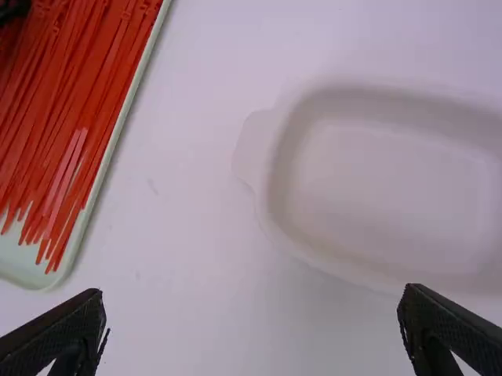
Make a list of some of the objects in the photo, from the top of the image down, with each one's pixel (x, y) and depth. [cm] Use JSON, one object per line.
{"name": "white plastic tray", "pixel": [380, 186], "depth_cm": 24.5}
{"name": "white plastic tray", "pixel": [18, 266], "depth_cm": 29.3}

